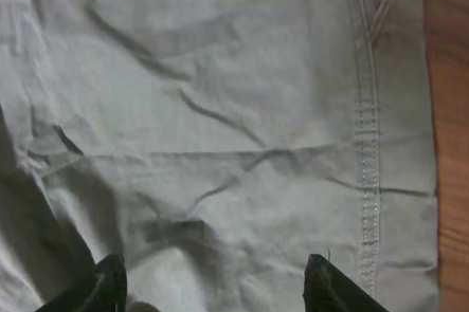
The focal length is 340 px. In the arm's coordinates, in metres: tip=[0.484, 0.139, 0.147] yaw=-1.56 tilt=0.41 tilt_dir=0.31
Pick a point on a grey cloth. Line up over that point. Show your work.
Grey cloth: at (166, 114)
Going straight down, the gripper lands at: (244, 196)
Error right in the picture ≈ -0.057 m
Error up in the picture ≈ 0.059 m
Picture right, in the arm's axes = (cos(yaw), sin(yaw)) = (cos(-1.56), sin(-1.56)) = (0.011, -1.000)
Picture up, in the arm's axes = (-sin(yaw), cos(yaw)) = (1.000, 0.011)
Move = error right · picture right + error up · picture up = -0.057 · (0.011, -1.000) + 0.059 · (1.000, 0.011) = (0.058, 0.058) m
Goal = tip + move = (0.484, 0.139) + (0.058, 0.058) = (0.542, 0.197) m
Distance to move = √(0.058² + 0.058²) = 0.082 m
Lined up before moving (within 0.02 m)? 0.082 ≥ 0.02, so no
